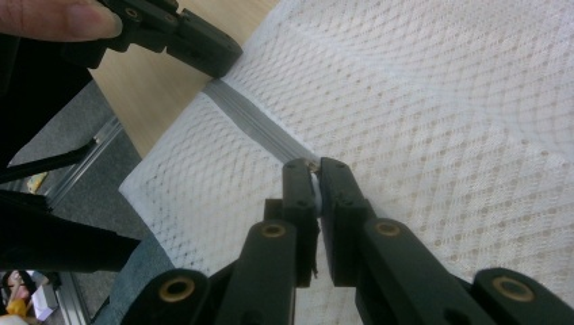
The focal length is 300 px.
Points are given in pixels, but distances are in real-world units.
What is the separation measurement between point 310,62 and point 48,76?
1302mm

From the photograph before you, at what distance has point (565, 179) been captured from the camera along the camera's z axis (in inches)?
4.60

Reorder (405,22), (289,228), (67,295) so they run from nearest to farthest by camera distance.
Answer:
1. (289,228)
2. (405,22)
3. (67,295)

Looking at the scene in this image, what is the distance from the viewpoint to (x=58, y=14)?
0.379ft

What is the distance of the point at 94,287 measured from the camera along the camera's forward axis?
3.491 feet

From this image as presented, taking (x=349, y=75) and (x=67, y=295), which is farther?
(x=67, y=295)

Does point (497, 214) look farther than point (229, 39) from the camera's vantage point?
No

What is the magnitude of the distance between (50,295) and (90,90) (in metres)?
0.844

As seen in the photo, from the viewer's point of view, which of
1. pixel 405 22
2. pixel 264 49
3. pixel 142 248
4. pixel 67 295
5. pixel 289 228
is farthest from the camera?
pixel 67 295

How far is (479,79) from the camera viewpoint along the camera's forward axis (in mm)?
139

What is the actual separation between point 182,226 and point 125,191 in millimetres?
49

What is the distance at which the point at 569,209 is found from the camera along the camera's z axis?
0.374 feet

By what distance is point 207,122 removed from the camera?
187mm

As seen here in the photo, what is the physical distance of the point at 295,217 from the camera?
76mm

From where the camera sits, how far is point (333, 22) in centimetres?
17.5

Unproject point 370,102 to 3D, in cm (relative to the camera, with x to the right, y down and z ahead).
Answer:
(4.4, -3.2, 15.5)

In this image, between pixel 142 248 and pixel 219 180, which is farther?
pixel 142 248

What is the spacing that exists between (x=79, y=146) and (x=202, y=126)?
133.5cm

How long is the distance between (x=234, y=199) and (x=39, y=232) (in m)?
0.249

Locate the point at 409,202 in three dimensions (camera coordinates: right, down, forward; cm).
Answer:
(5.7, 1.9, 13.6)

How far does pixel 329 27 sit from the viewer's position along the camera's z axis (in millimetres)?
175

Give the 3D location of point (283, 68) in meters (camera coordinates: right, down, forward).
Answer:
(-0.002, -0.058, 0.180)

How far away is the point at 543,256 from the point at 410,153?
0.209ft
